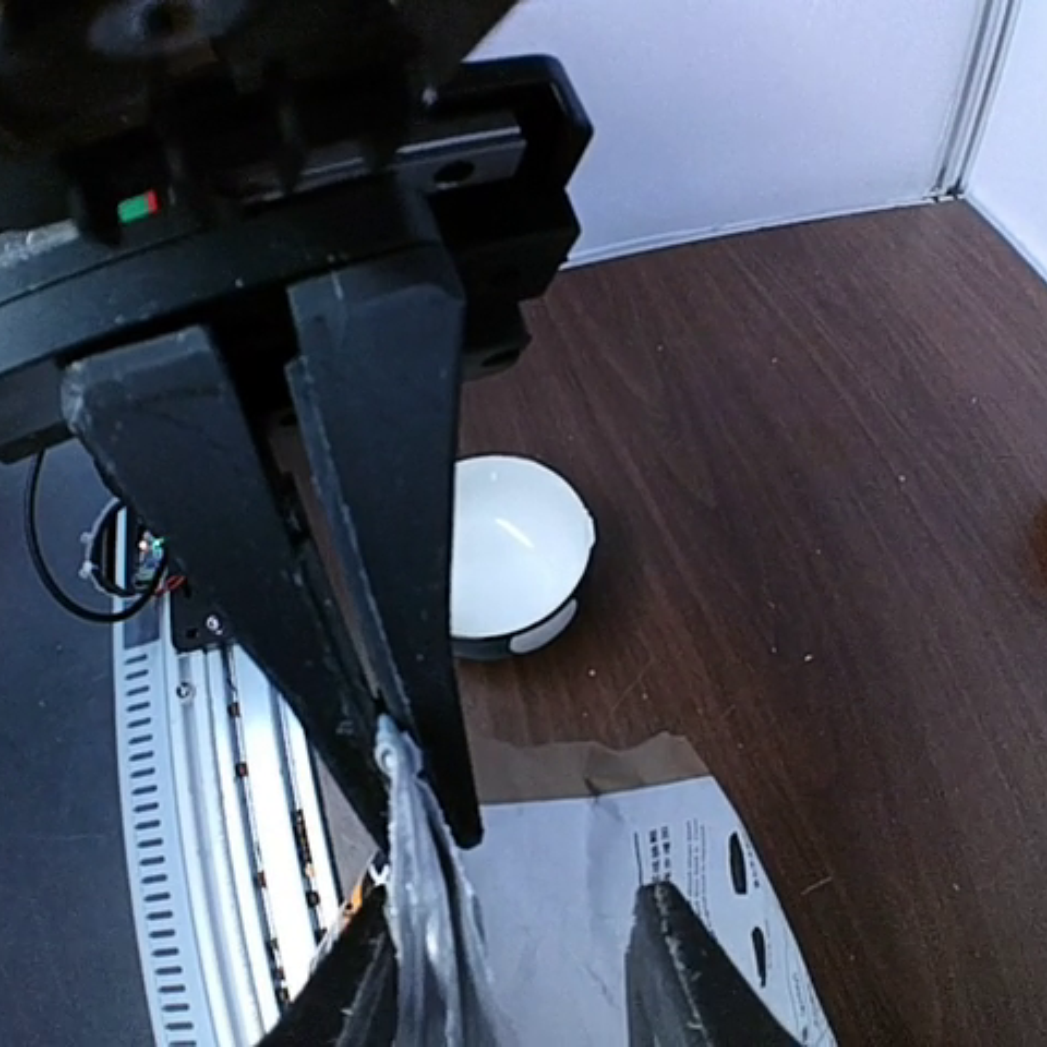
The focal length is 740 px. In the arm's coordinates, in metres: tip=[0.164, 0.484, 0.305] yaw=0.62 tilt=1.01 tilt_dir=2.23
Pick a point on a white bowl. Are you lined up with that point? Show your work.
White bowl: at (524, 524)
Going straight down, the gripper lands at: (566, 945)
Gap right in the picture ≈ -0.014 m
Gap up in the picture ≈ 0.236 m
Picture right, in the arm's axes = (cos(yaw), sin(yaw)) = (cos(0.62), sin(0.62)) = (0.814, 0.581)
Picture up, in the arm's axes = (-sin(yaw), cos(yaw)) = (-0.581, 0.814)
Move = gap right * picture right + gap up * picture up = -0.014 * (0.814, 0.581) + 0.236 * (-0.581, 0.814) = (-0.149, 0.184) m
Target = tip + move = (0.164, 0.484) + (-0.149, 0.184) = (0.015, 0.668) m
Length of the move = sqrt((-0.149)^2 + 0.184^2) = 0.237 m
Lined up (within 0.02 m)? 0.237 >= 0.02, so no
